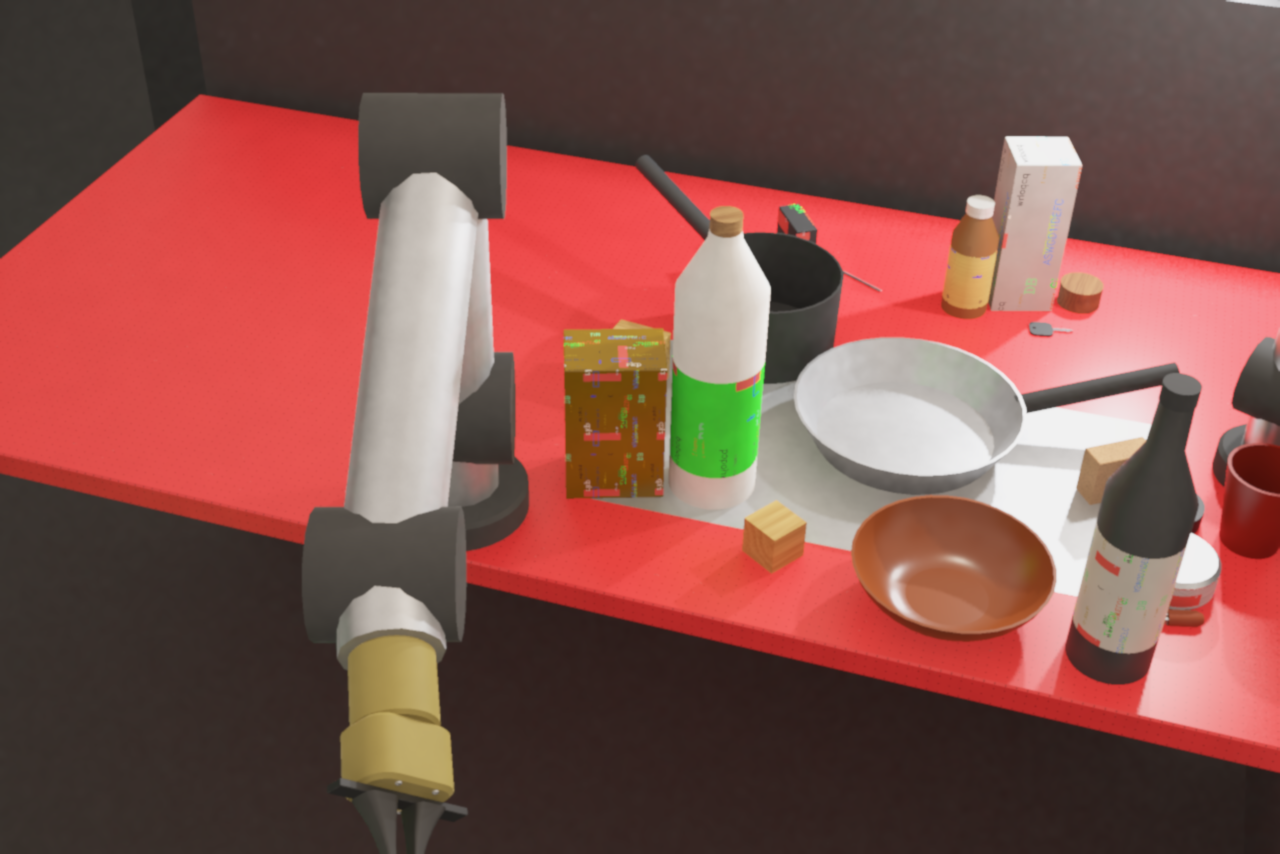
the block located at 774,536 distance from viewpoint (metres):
1.49
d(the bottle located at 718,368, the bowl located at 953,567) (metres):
0.30
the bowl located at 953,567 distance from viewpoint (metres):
1.52
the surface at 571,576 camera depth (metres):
1.51
